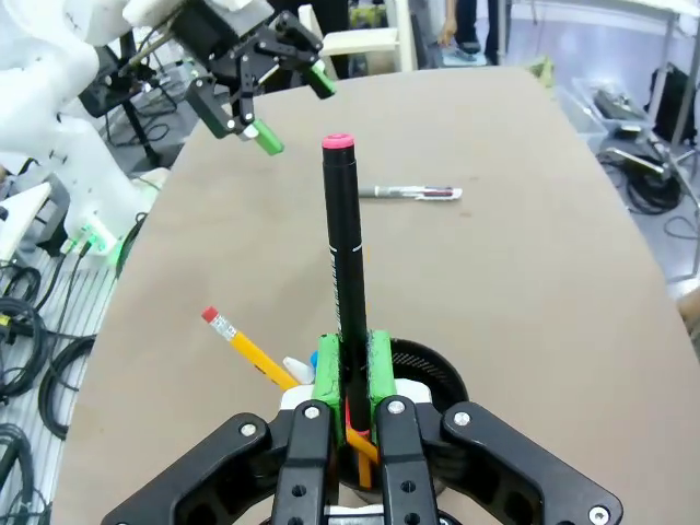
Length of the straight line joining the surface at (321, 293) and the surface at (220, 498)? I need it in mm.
about 282 mm
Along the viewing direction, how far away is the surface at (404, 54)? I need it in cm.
about 126.1 cm
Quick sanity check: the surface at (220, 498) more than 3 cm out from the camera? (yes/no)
yes
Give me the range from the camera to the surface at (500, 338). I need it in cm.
about 29.9 cm
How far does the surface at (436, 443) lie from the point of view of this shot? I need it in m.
about 0.089 m
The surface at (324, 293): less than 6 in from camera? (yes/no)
no
